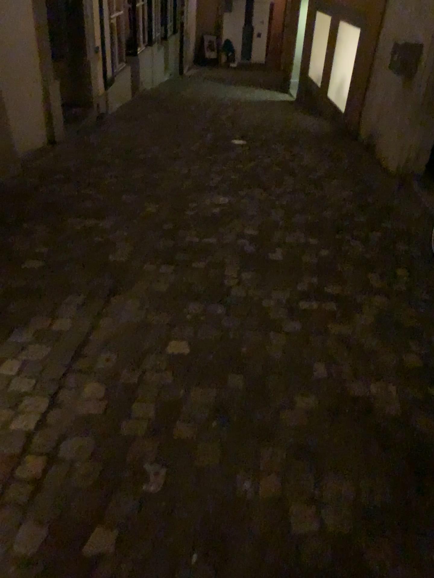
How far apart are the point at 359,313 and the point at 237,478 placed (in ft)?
3.92

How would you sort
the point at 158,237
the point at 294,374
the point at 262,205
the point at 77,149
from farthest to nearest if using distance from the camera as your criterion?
the point at 77,149
the point at 262,205
the point at 158,237
the point at 294,374

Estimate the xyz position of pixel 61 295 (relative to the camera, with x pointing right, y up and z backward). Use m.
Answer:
(-0.76, -0.06, -2.36)

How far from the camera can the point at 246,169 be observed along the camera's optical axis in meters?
4.65

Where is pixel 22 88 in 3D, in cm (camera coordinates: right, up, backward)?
(-160, 162, -400)

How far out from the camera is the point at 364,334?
2.20m

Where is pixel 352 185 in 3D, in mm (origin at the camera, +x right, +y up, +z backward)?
(1250, 895, -4418)

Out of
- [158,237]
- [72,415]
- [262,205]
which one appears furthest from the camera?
[262,205]

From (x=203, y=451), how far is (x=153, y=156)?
3.83 metres

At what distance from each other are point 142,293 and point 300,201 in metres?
1.98

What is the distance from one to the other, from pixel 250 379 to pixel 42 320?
0.98 metres

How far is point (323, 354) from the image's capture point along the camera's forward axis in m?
2.05

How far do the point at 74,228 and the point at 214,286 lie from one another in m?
1.12

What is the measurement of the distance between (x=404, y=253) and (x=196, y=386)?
1882 mm

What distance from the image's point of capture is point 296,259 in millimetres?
2906

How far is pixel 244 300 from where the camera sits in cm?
243

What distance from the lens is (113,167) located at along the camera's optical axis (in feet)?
14.4

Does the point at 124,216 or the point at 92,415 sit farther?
the point at 124,216

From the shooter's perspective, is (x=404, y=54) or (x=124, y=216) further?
(x=404, y=54)

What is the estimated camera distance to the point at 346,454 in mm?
1560

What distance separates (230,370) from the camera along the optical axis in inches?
75.5

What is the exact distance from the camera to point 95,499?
1.38 m

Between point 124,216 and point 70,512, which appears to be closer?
point 70,512
